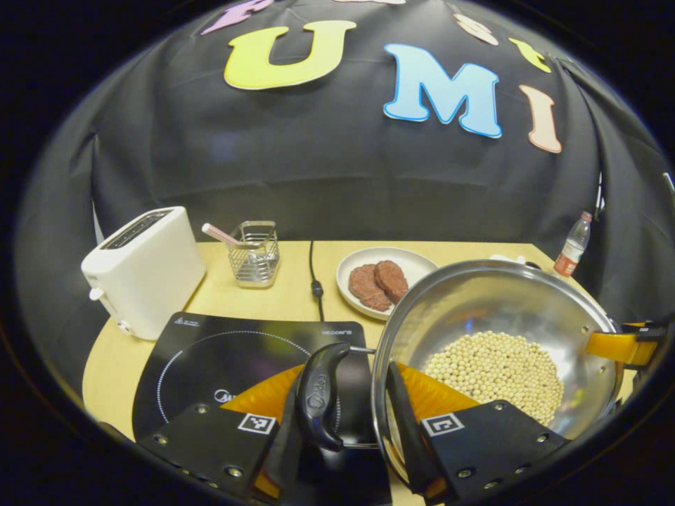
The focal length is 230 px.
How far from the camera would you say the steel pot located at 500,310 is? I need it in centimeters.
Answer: approximately 20.1 cm
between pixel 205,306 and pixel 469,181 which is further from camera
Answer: pixel 469,181
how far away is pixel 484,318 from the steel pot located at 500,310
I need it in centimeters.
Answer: approximately 2.5 cm
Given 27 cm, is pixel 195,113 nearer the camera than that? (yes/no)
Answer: no
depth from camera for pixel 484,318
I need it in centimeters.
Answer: approximately 20.3 cm
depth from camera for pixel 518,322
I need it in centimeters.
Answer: approximately 19.1 cm
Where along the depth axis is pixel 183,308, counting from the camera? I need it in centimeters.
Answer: approximately 33.7 cm
